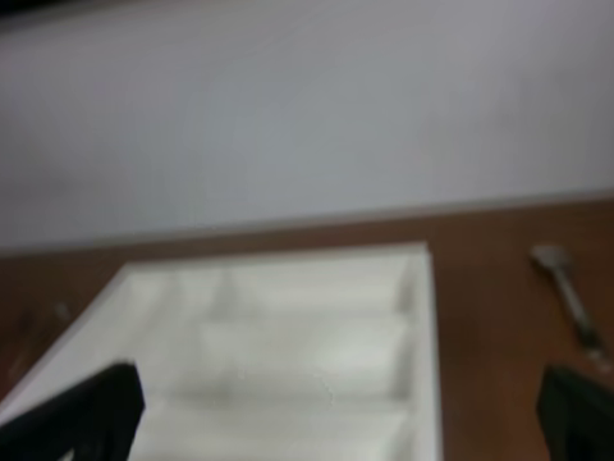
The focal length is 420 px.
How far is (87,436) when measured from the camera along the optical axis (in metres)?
0.079

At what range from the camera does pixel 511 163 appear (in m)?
0.609

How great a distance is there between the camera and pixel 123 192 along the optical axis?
78.1 cm

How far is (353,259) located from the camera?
1.689ft

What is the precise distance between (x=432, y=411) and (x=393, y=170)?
0.414 m

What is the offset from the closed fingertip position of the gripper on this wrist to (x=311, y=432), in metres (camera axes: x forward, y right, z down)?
(0.271, -0.002, 0.143)

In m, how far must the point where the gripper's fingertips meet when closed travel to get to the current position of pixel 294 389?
0.359

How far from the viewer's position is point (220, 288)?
540mm

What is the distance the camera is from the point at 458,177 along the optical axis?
2.097 feet

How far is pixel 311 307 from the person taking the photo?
1.751 ft

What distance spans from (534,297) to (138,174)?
65.5 cm

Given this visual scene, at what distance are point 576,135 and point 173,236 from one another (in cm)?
68.5

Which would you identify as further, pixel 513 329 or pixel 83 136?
pixel 83 136

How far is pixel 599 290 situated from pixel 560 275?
0.135 ft

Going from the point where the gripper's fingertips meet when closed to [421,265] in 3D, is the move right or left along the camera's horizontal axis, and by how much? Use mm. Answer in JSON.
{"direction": "right", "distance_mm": 126}

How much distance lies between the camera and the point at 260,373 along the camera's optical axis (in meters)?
0.459

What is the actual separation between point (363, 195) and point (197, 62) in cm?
32.7

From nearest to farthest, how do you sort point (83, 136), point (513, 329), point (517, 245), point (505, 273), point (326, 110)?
1. point (513, 329)
2. point (505, 273)
3. point (517, 245)
4. point (326, 110)
5. point (83, 136)

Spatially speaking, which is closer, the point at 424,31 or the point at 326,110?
the point at 424,31

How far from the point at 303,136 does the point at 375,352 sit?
0.362 meters

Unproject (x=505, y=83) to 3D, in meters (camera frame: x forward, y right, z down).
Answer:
(0.552, 0.275, -0.202)

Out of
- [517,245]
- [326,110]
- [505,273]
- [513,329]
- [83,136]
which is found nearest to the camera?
[513,329]

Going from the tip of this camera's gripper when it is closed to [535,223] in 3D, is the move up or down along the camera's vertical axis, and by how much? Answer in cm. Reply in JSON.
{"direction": "up", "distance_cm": 4.4}

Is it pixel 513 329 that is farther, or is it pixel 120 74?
pixel 120 74

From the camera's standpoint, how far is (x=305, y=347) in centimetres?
46.1

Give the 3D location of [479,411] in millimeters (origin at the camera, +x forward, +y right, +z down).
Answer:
(363, 155, 163)

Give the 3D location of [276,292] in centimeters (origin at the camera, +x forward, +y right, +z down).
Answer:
(56.3, -3.9, 8.3)
